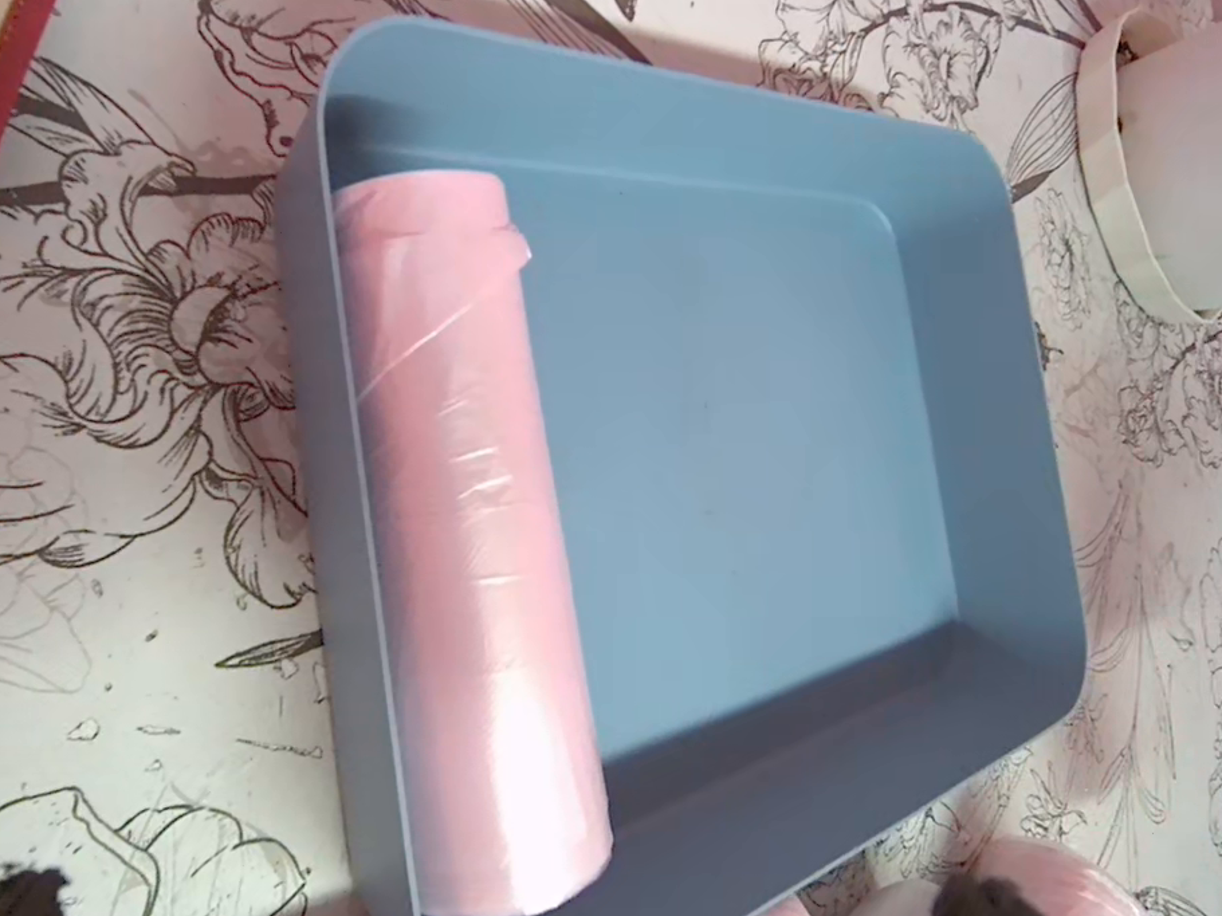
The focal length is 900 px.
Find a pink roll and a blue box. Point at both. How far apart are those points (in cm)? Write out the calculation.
Pink roll: pixel (505, 789), depth ≈ 16.1 cm
Blue box: pixel (782, 337), depth ≈ 29.5 cm
Offset across the image ≈ 12.4 cm
Depth offset = 29.5 - 16.1 = 13.4 cm
Distance = √(offset across the image² + depth offset²) = √(12.4² + 13.4²) = 18.3 cm
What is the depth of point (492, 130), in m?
0.221
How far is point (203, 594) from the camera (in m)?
0.180
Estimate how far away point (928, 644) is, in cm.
32.0
